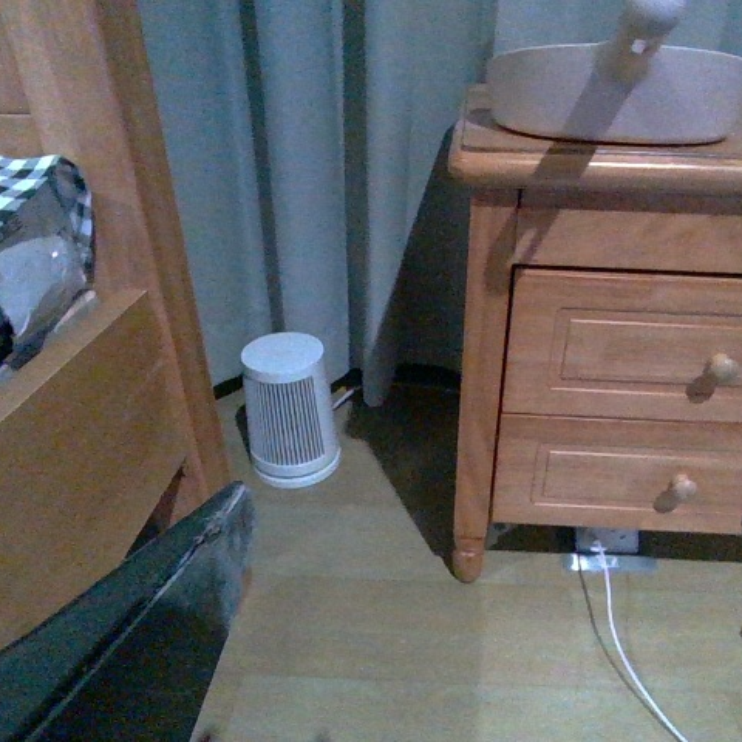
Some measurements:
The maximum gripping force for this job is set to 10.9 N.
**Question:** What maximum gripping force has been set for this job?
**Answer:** The maximum gripping force is set to 10.9 N.

**Question:** What would the small white ribbed appliance seen at column 291, row 408 measure tip to tip (millimeters)? Digits only.
**Answer:** 219

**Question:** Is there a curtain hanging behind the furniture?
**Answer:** Yes, a curtain hangs behind the furniture.

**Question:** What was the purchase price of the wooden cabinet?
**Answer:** The photo cannot show its price.

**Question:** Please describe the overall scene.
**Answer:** The photo shows the corner of a room with a wooden floor, a wooden bed frame on the left and a wooden cabinet with drawers on the right. A small white appliance with vertical slats stands on the floor between them, in front of a bluish-grey curtain. A dark object, possibly part of the gripper, extends in from the lower left.

